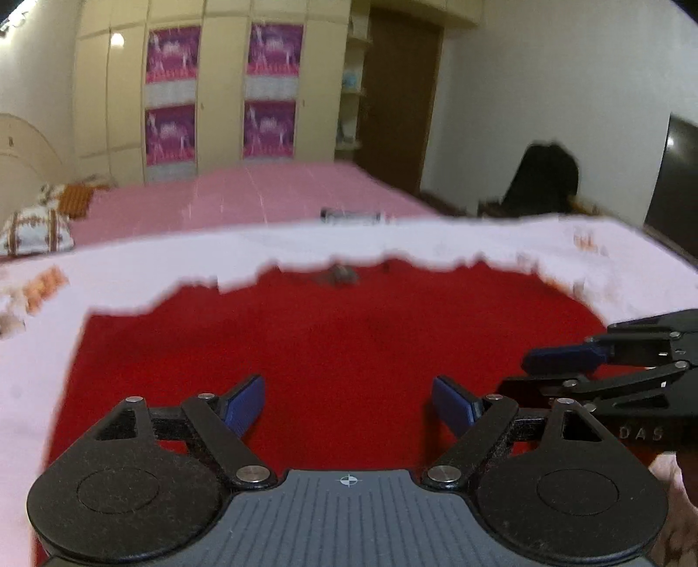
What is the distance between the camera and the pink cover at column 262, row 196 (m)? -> 1.2m or so.
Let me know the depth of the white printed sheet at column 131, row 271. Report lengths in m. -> Close to 0.3m.
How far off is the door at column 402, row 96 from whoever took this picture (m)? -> That's 2.8m.
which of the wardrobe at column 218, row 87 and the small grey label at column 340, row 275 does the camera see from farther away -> the wardrobe
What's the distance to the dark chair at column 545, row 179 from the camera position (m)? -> Close to 1.9m.
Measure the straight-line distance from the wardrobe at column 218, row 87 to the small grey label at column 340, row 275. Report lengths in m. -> About 2.4m, straight-line.
